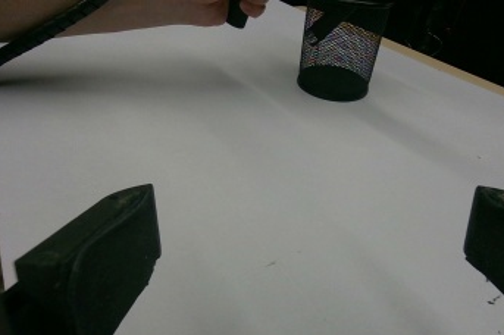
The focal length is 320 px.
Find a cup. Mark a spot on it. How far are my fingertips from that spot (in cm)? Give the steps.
Where the fingertips would meet: at (309, 194), depth: about 11.2 cm
Cup: at (337, 56), depth: about 31.4 cm
Forward = object depth - fingertip depth = 31.4 - 11.2 = 20.2 cm
Right of the fingertips: about 4.3 cm
Down from the fingertips: about -12.4 cm
Total distance = sqrt(forward^2 + right^2 + down^2) = sqrt(20.2^2 + 4.3^2 + (-12.4)^2) = 24.1 cm
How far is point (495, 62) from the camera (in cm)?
153.1
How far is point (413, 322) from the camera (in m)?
0.165
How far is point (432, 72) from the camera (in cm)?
42.9
